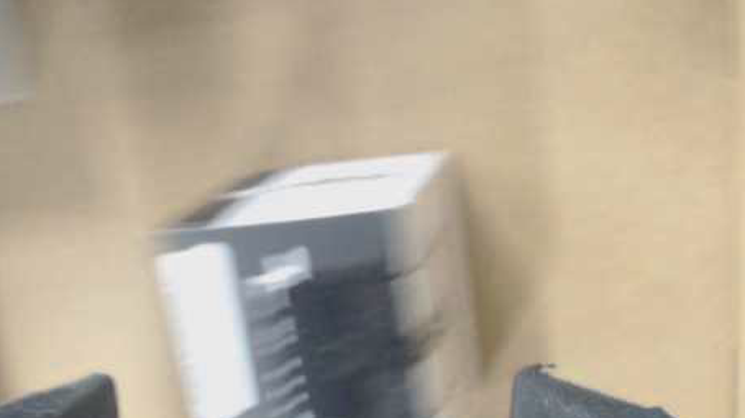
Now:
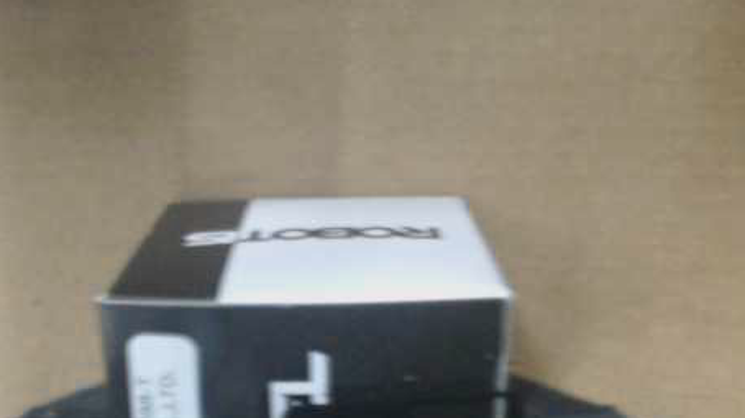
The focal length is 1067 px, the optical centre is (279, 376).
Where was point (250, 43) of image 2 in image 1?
[315, 75]
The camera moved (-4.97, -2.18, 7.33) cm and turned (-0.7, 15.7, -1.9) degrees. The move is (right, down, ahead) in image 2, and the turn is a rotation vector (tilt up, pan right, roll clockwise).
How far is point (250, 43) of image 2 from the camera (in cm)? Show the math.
Same point in image 1: (315, 75)
Lens distortion: small
With the camera's turn undone = (315, 75) rotated by (0.7, -15.7, 1.9) degrees = (28, 49)
Shift in x = 28 − 250 = -222 px
Pixels from centre = 28 − 279 = -251 px
Depth = (focal length × move right − pixels from centre × move ahead) ÷ shift = (1067 × (-4.97) − (-251) × 7.33) ÷ (-222) = (-5302.99 − (-1839.83)) ÷ (-222) = -3463.16 ÷ (-222) = 15.6 cm
